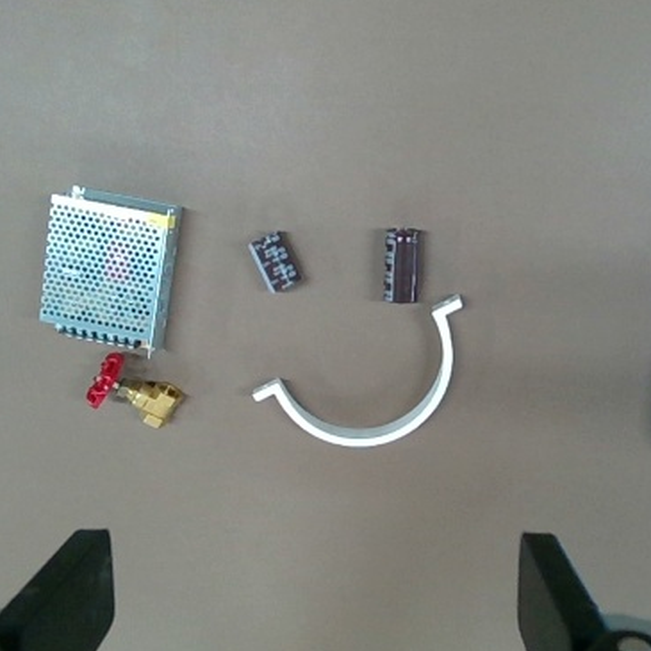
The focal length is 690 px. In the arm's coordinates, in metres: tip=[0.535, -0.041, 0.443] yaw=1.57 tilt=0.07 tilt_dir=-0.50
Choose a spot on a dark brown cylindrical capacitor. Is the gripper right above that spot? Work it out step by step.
Dark brown cylindrical capacitor: at (402, 239)
Where the gripper would land: (365, 301)
Error right in the image ≈ 0.033 m
Error up in the image ≈ 0.055 m
Image right, in the arm's axes = (cos(yaw), sin(yaw)) = (cos(1.57), sin(1.57)) = (0.001, 1.000)
Image up, in the arm's axes = (-sin(yaw), cos(yaw)) = (-1.000, 0.001)
Move = error right × image right + error up × image up = 0.033 × (0.001, 1.000) + 0.055 × (-1.000, 0.001) = (-0.055, 0.033) m
New position = tip + move = (0.535, -0.041) + (-0.055, 0.033) = (0.480, -0.008) m
Distance to move = √((-0.055)² + 0.033²) = 0.064 m
Lined up (within 0.02 m)? 0.064 ≥ 0.02, so no
